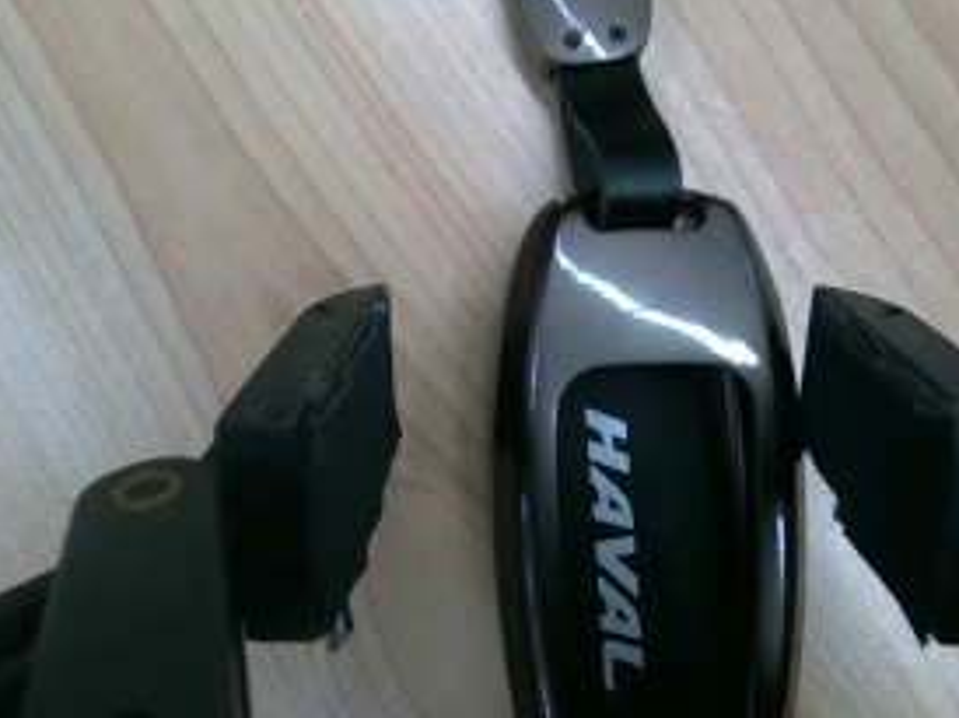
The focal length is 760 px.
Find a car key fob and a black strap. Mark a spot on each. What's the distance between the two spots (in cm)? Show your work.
Car key fob: pixel (645, 422), depth ≈ 10.3 cm
Black strap: pixel (621, 148), depth ≈ 10.2 cm
Difference in the image plane ≈ 3.7 cm
Depth difference = 10.3 − 10.2 = 0.1 cm
Total distance = √(difference in the image plane² + depth difference²) = √(3.7² + 0.1²) = 3.7 cm
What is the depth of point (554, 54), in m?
0.11
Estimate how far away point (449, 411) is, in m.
0.11
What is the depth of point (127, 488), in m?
0.07
